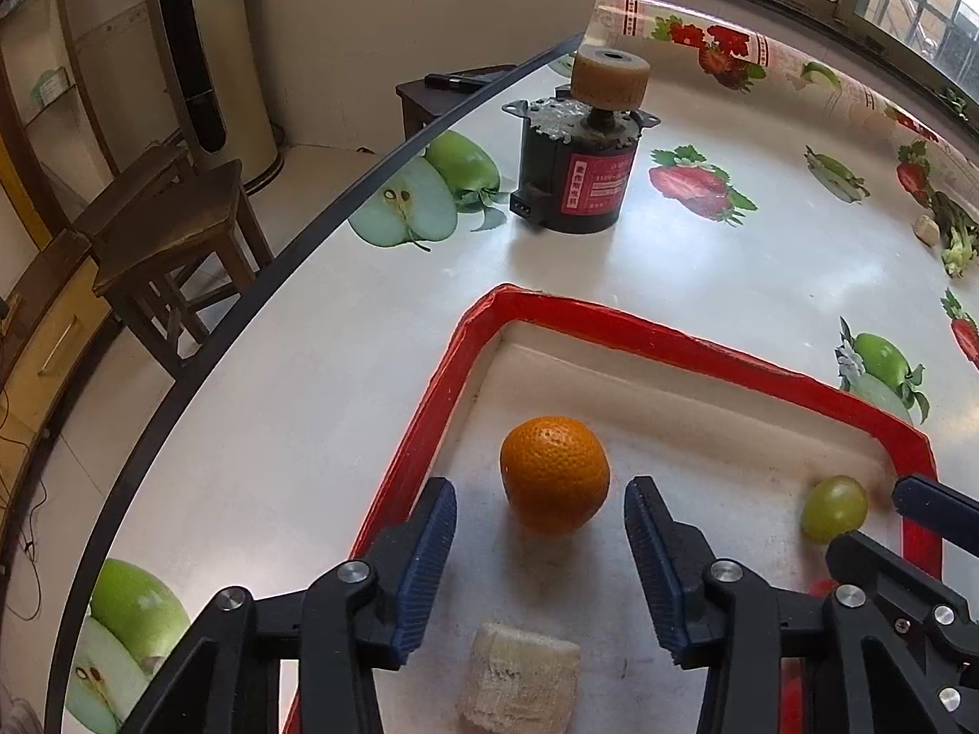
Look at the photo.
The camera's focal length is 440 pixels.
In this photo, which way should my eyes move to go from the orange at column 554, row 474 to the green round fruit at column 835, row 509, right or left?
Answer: right
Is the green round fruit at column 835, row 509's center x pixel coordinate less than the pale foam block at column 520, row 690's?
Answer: no
